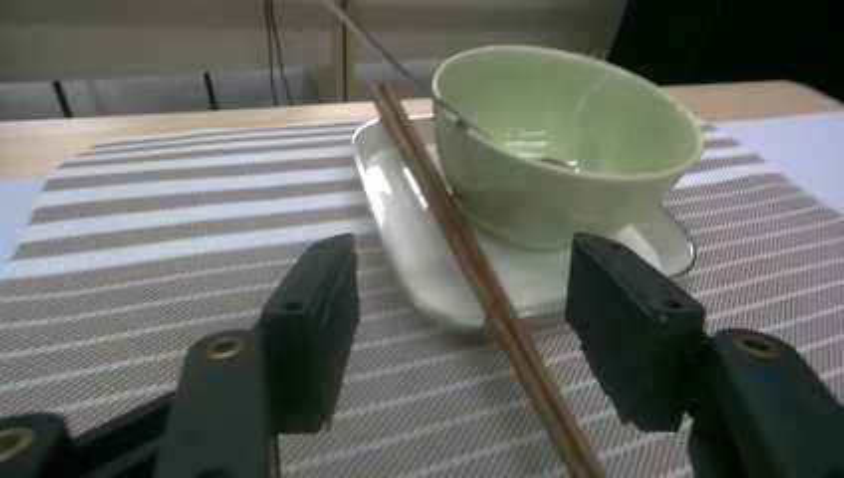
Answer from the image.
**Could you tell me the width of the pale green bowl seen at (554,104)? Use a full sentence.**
The pale green bowl seen at (554,104) is roughly 11.0cm across.

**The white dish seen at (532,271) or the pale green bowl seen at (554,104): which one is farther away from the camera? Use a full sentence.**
Of the two, the white dish seen at (532,271) and the pale green bowl seen at (554,104), the farther is the pale green bowl.

